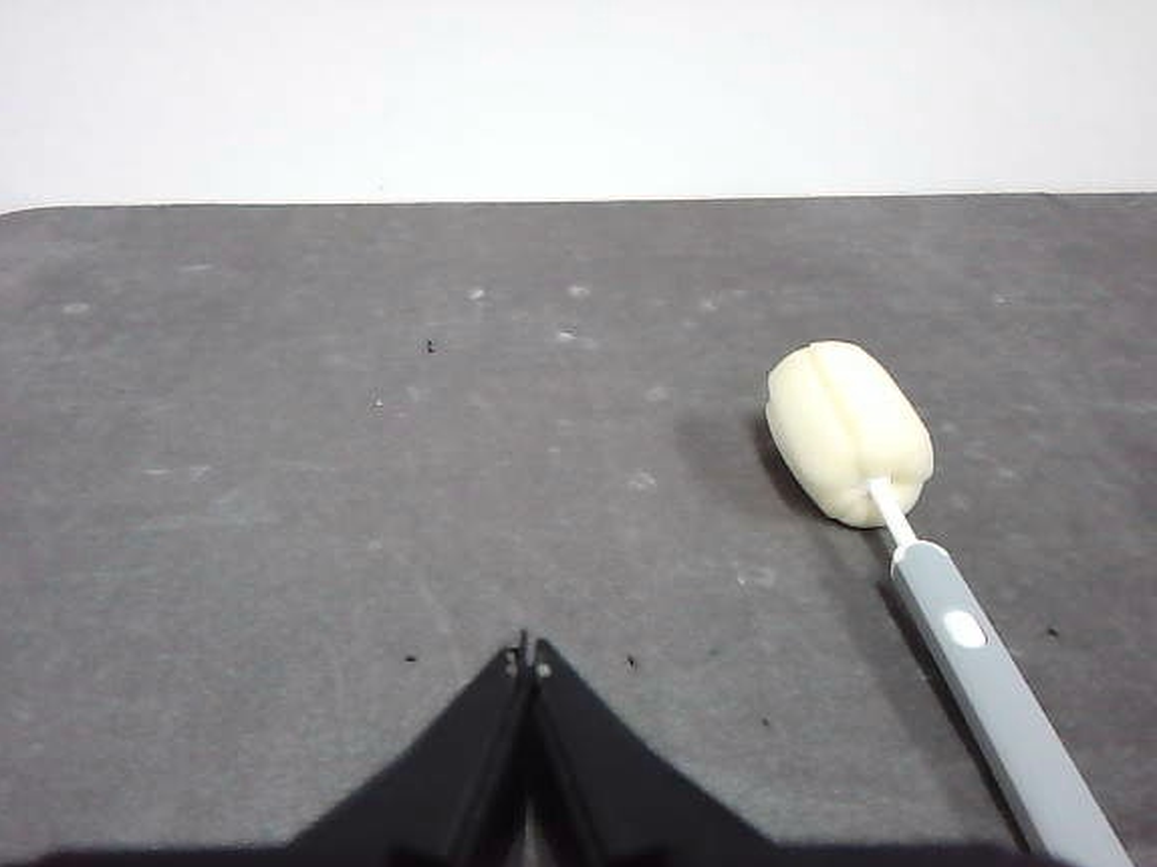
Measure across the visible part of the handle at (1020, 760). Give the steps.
Physical size ≈ 2.0 cm
Edge pixels: (997, 775), (1059, 738)
Size in pixels = √((1059 - 997)² + (775 - 738)²) = 72 px
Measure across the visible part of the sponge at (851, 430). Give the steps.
Physical size ≈ 5.2 cm
Edge pixels: (791, 471), (903, 396)
Size in pixels = √((903 - 791)² + (471 - 396)²) = 135 px
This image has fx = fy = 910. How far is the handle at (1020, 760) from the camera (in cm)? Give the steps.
Depth = focal length · physical size / size in pixels = 910 · 2.0 / 72 = 25.3 cm
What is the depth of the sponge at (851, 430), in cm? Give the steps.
Depth = focal length · physical size / size in pixels = 910 · 5.2 / 135 = 35.1 cm
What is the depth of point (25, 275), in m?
0.591
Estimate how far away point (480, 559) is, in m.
0.345
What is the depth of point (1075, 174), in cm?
75.1
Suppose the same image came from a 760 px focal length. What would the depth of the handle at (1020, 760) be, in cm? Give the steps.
Depth = focal length · physical size / size in pixels = 760 · 2.0 / 72 = 21.1 cm
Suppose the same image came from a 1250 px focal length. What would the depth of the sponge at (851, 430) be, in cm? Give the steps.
Depth = focal length · physical size / size in pixels = 1250 · 5.2 / 135 = 48.1 cm
